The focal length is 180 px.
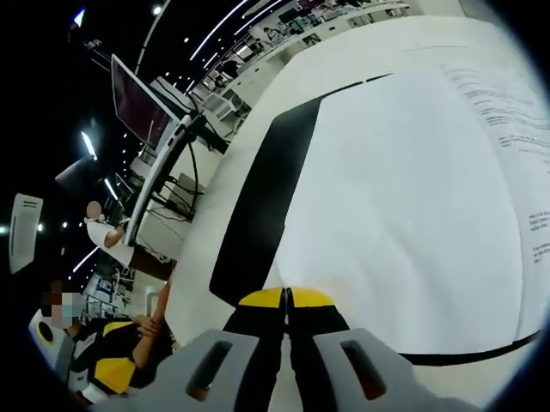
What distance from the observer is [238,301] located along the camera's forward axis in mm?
163

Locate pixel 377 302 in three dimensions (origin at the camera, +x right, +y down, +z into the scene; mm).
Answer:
(56, 54, 85)

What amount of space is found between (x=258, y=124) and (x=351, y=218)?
0.333 meters

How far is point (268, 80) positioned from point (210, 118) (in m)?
1.380

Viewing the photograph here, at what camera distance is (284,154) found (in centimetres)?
23.3

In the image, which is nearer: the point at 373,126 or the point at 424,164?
the point at 424,164

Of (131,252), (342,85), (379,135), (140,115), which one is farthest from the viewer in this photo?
(131,252)

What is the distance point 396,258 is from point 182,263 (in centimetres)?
34.3

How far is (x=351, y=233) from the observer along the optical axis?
0.395 feet

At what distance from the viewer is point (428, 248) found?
0.078 meters

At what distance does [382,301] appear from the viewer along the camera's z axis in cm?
8.3

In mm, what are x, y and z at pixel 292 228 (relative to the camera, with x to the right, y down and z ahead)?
(9, 17, 160)

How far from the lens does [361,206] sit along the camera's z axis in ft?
0.409

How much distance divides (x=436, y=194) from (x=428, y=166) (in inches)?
0.94

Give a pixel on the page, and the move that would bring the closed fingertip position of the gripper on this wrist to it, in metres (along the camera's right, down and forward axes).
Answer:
[404, 190], offset (0.080, -0.075, -0.021)

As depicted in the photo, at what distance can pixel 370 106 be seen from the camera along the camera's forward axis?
0.541 feet

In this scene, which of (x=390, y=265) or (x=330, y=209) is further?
(x=330, y=209)

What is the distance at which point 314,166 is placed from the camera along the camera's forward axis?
0.182 meters
